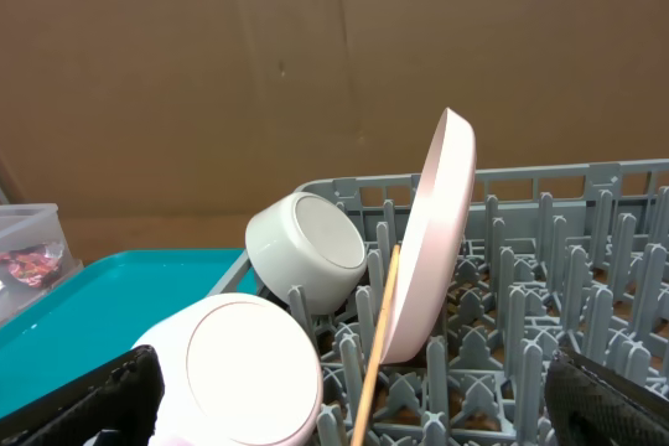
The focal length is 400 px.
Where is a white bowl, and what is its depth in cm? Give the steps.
Pixel: (304, 242)
Edges: (264, 209), (348, 293)
Span in the image = sqrt((348 - 264)^2 + (293 - 209)^2) = 119 px
True span: about 10.4 cm
Depth = focal length * true span / span in the image = 400 * 10.4 / 119 = 35.0 cm
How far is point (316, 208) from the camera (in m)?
0.372
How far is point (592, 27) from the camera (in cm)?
47.2
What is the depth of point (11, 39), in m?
0.691
